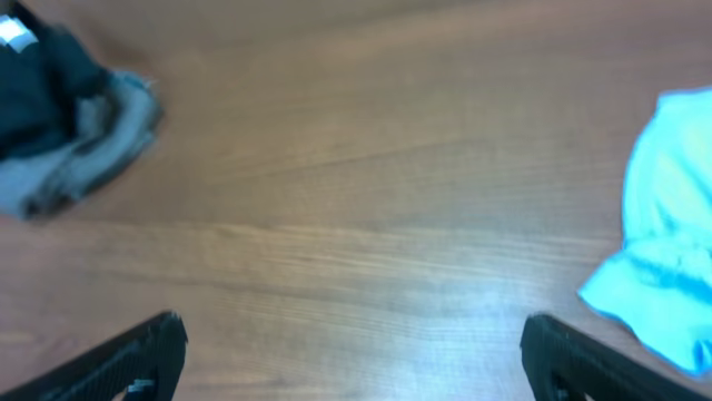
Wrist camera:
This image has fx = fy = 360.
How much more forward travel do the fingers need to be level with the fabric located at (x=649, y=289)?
16.2 centimeters

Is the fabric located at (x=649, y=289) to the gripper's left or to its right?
right

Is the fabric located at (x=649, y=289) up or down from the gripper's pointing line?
down

